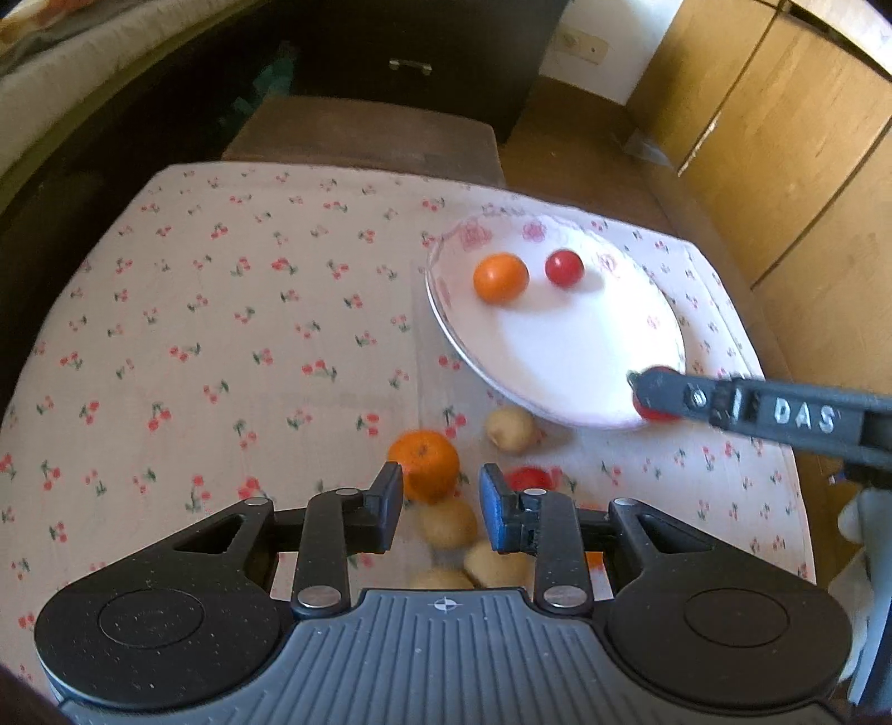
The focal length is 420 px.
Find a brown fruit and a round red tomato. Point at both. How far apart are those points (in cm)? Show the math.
Brown fruit: pixel (510, 428), depth ≈ 21.2 cm
Round red tomato: pixel (563, 267), depth ≈ 28.8 cm
Gap in the image plane ≈ 11.8 cm
Depth gap = 28.8 - 21.2 = 7.6 cm
Distance = sqrt(gap in the image plane^2 + depth gap^2) = sqrt(11.8^2 + 7.6^2) = 14.0 cm
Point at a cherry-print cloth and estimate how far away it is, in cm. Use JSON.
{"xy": [222, 334], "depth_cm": 22.0}
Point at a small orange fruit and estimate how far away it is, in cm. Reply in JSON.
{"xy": [500, 276], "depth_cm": 25.8}
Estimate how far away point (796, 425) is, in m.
0.091
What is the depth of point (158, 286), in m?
0.224
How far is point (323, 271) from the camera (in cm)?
26.8
